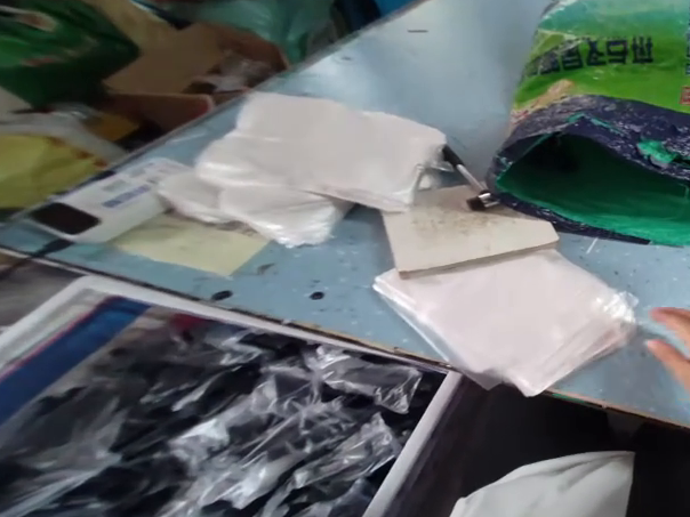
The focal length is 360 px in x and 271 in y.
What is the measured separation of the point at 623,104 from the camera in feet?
1.124

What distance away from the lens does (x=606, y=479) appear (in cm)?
32.5

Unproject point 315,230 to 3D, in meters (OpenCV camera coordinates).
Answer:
(-0.036, -0.045, 0.583)

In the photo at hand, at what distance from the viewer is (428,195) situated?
55.8cm

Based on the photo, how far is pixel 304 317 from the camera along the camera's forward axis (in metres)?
0.545

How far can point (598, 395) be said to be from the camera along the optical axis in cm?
34.3

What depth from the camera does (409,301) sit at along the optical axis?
48.1 cm

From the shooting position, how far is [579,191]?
1.586ft

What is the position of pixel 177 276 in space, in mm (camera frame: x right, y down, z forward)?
(-154, 26, 616)

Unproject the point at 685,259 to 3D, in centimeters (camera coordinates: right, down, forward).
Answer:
(38.5, 0.0, 36.7)

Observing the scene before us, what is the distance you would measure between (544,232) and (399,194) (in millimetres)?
183

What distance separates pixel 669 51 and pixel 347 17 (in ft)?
4.918

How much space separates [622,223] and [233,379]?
2.612 feet

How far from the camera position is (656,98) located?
42.2cm

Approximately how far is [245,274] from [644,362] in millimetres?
485

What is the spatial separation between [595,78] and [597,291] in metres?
0.458

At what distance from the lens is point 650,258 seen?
0.389 meters
